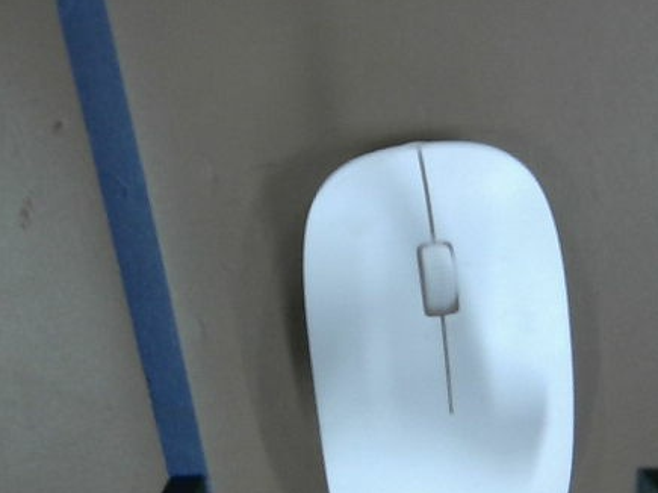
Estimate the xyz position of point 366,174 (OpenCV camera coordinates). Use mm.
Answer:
(8, -14, 141)

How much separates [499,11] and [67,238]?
107 mm

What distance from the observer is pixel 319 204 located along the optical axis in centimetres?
14.1

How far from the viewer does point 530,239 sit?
143 mm

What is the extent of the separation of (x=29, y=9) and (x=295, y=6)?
5.4 centimetres

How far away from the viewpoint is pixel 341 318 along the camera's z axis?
5.71 inches

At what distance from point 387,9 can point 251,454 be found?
4.40 inches

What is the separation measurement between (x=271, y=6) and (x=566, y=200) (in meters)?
0.080

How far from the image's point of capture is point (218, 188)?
15.8 centimetres

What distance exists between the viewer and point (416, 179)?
14.1 centimetres

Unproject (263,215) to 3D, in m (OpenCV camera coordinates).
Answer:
(-0.015, -0.007, 0.160)

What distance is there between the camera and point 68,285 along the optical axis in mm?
163

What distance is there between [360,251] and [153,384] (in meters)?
0.065

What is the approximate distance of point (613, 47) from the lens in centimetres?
15.3

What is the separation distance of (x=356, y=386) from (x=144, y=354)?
5.4 cm

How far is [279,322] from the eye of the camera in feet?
0.552

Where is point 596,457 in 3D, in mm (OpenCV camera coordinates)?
(71, 56, 184)

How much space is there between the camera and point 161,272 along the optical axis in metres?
0.163

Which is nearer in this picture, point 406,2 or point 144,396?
point 406,2

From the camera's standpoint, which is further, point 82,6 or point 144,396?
point 144,396

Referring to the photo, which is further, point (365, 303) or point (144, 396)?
point (144, 396)
